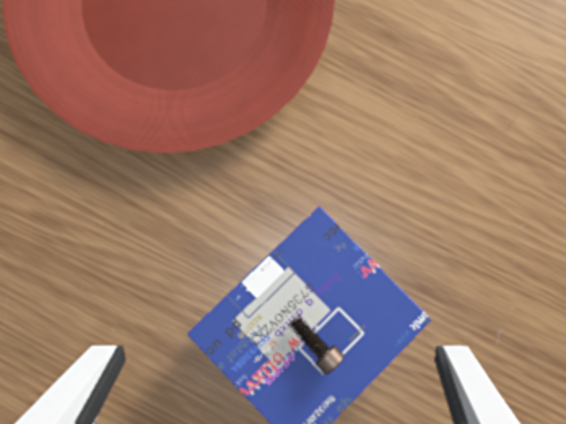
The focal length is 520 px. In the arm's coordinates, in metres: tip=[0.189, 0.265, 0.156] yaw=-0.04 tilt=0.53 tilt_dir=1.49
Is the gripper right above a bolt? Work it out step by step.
Bolt: at (317, 346)
Going straight down, the gripper lands at: (296, 301)
Error right in the image ~ 0.015 m
Error up in the image ~ -0.028 m
Image right, in the arm's axes = (cos(yaw), sin(yaw)) = (cos(-0.04), sin(-0.04)) = (0.999, -0.040)
Image up, in the arm's axes = (-sin(yaw), cos(yaw)) = (0.040, 0.999)
Move = error right * image right + error up * image up = 0.015 * (0.999, -0.040) + (-0.028) * (0.040, 0.999) = (0.014, -0.029) m
Target = tip + move = (0.189, 0.265) + (0.014, -0.029) = (0.203, 0.236) m
Length of the move = sqrt(0.014**2 + (-0.029)**2) = 0.032 m
Lined up (within 0.02 m)? 0.032 >= 0.02, so no
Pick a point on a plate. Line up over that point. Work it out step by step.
Plate: at (168, 13)
Going straight down, the gripper lands at: (296, 301)
Error right in the image ~ -0.110 m
Error up in the image ~ 0.235 m
Image right, in the arm's axes = (cos(yaw), sin(yaw)) = (cos(-0.04), sin(-0.04)) = (0.999, -0.040)
Image up, in the arm's axes = (-sin(yaw), cos(yaw)) = (0.040, 0.999)
Move = error right * image right + error up * image up = -0.110 * (0.999, -0.040) + 0.235 * (0.040, 0.999) = (-0.100, 0.239) m
Target = tip + move = (0.189, 0.265) + (-0.100, 0.239) = (0.089, 0.504) m
Length of the move = sqrt((-0.100)**2 + 0.239**2) = 0.259 m
Lined up before the move (within 0.02 m)? 0.259 >= 0.02, so no
